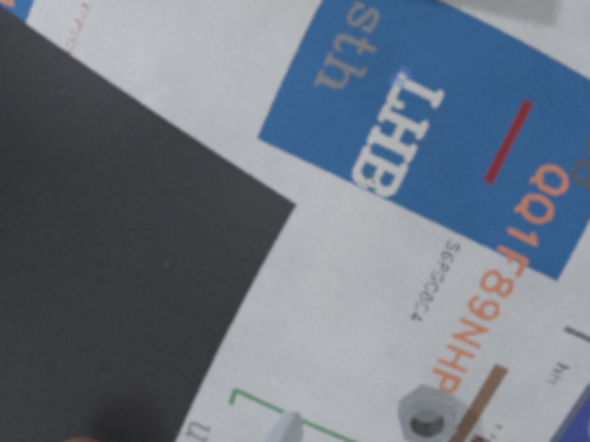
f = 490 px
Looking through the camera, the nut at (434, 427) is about 21.8 cm away.
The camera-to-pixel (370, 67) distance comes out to 20.1 cm.
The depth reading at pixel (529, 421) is 21.2 cm.
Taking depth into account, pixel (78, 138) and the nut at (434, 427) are 23.0 cm apart.
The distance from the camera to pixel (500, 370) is 21.1 cm.
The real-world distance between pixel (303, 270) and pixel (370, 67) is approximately 9.4 cm.
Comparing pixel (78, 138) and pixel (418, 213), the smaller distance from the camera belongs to pixel (418, 213).
